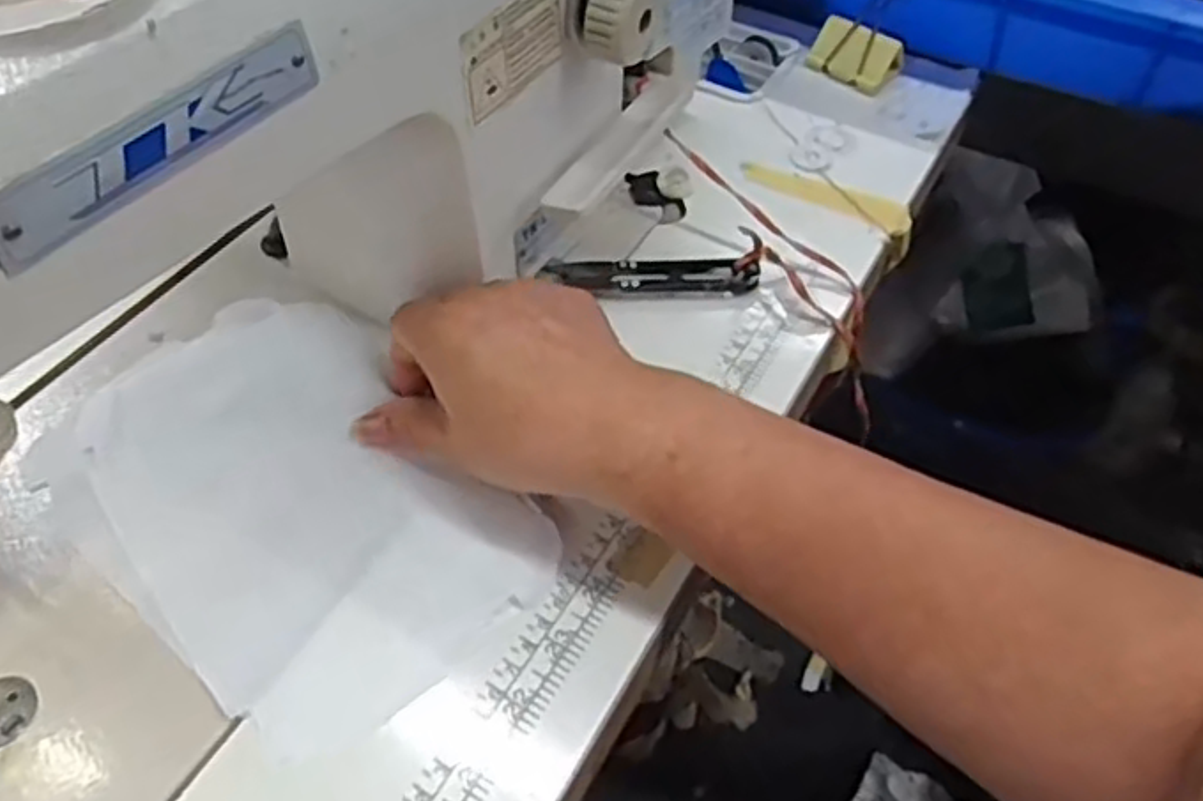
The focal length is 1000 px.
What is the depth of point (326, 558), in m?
0.398
